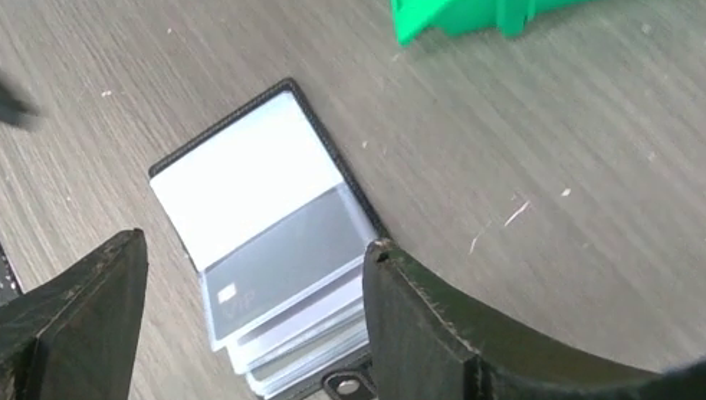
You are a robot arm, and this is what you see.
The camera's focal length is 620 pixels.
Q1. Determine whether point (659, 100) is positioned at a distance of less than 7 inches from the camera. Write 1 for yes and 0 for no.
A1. 0

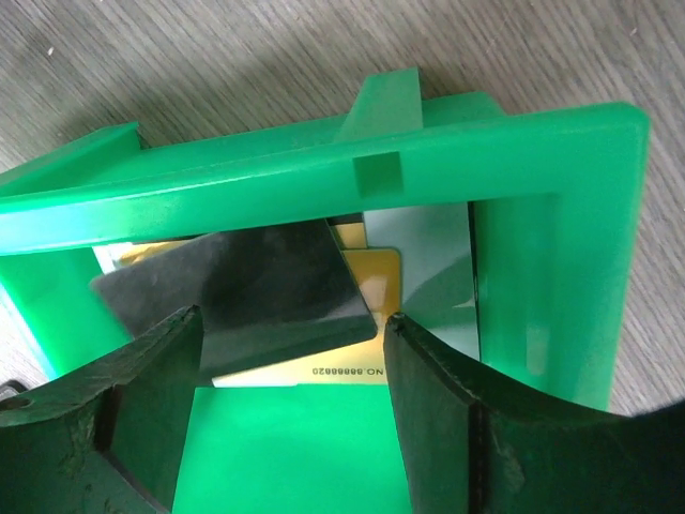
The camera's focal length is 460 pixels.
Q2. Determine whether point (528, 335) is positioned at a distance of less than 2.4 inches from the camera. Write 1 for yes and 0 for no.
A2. 0

